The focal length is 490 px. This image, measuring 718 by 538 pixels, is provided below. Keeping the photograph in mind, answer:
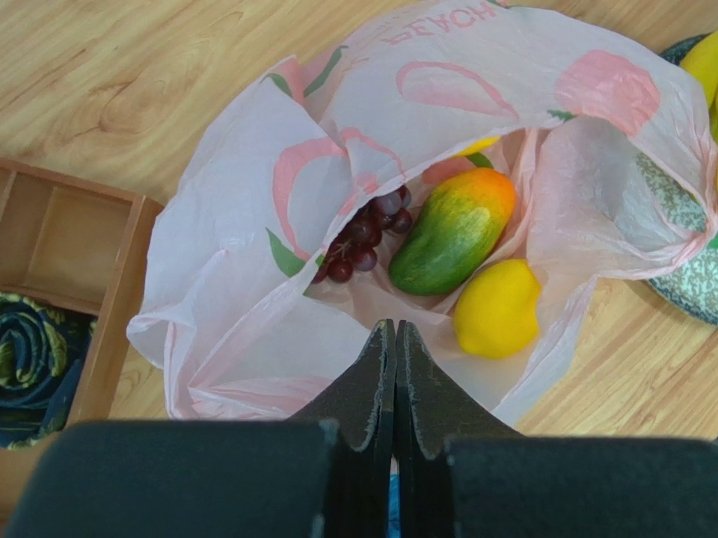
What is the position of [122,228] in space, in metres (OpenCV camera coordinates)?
(-0.186, -0.032, 0.400)

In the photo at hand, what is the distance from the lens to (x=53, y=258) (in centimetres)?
39.8

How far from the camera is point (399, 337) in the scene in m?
0.13

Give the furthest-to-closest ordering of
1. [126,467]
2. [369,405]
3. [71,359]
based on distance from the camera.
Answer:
1. [71,359]
2. [369,405]
3. [126,467]

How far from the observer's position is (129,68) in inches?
16.33

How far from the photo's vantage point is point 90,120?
41.0 centimetres

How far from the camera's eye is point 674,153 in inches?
11.60

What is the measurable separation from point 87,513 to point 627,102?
338mm

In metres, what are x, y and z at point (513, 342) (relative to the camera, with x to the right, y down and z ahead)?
(0.112, 0.053, 0.342)

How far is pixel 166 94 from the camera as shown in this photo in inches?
16.29

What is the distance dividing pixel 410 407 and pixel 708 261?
44.4cm

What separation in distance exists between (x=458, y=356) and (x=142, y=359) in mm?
247

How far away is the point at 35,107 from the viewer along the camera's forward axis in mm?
410

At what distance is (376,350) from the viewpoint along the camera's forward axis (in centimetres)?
11.5

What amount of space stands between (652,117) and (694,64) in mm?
141

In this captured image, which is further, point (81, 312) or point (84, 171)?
point (84, 171)

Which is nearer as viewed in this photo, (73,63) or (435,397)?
(435,397)

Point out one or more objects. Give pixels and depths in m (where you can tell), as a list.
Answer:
- green-orange mango (453, 230): 0.358 m
- crinkly pale-pink plastic bag (240, 258)
